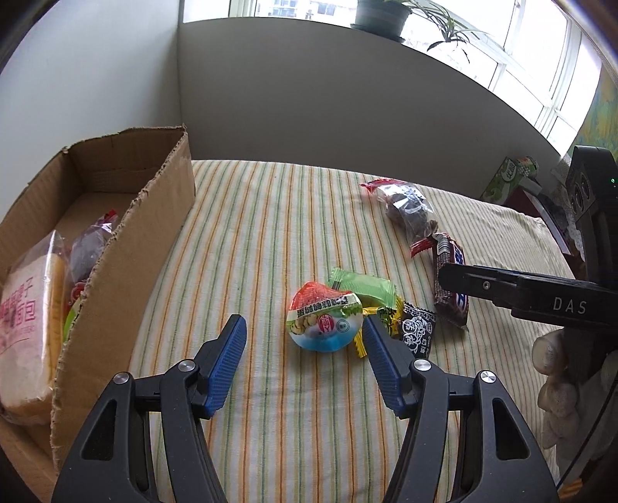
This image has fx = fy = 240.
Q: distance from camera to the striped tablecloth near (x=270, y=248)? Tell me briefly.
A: Approximately 166 mm.
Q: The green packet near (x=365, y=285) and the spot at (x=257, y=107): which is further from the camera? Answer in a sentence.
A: The spot at (x=257, y=107) lies farther out.
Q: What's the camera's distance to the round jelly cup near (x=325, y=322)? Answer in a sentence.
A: It's 121 mm away.
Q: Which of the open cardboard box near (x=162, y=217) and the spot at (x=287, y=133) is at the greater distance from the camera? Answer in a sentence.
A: That would be the spot at (x=287, y=133).
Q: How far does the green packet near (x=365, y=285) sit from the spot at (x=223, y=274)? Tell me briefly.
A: Looks like 92 mm.
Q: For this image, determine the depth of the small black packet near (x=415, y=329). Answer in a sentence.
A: It's roughly 135 mm from the lens.
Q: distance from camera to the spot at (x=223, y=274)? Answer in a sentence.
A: The spot at (x=223, y=274) sits about 148 mm away.
